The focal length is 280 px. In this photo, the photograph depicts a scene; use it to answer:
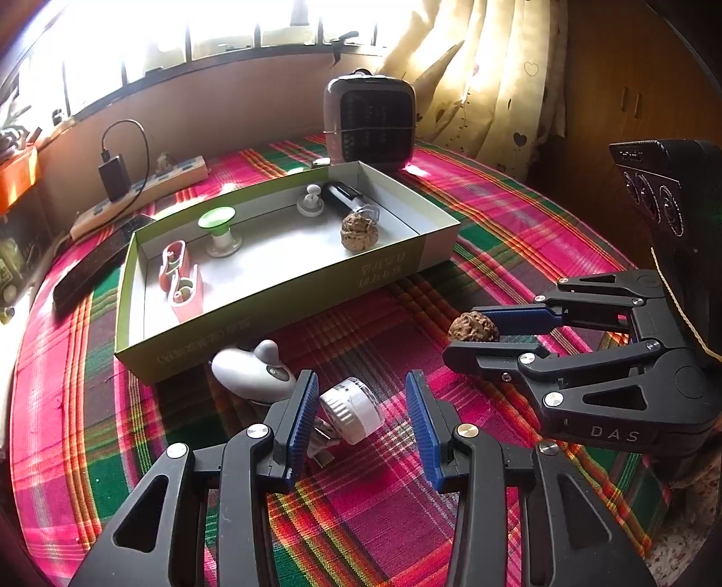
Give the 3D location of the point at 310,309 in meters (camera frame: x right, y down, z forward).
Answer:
(-0.030, 0.001, 0.166)

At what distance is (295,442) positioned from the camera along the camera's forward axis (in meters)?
0.08

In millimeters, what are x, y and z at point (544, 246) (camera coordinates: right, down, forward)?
(198, -65, 247)

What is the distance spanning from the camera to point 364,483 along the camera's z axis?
0.11 m

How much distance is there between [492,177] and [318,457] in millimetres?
446

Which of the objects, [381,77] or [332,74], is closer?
[381,77]

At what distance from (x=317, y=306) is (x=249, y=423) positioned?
3.13 inches

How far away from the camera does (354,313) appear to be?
0.581 ft

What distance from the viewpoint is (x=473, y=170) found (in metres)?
0.39

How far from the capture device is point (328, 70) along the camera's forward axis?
43.4 cm

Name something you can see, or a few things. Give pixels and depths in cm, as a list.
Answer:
- white cap (351, 409): 10.9 cm

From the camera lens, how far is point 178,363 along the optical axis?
0.13 m

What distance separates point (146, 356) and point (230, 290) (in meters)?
0.08

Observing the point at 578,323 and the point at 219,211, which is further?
the point at 219,211

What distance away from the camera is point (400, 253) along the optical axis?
175 mm

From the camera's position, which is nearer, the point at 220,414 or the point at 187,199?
the point at 220,414

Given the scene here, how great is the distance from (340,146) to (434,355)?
269 millimetres

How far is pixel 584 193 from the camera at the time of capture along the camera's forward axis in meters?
0.68
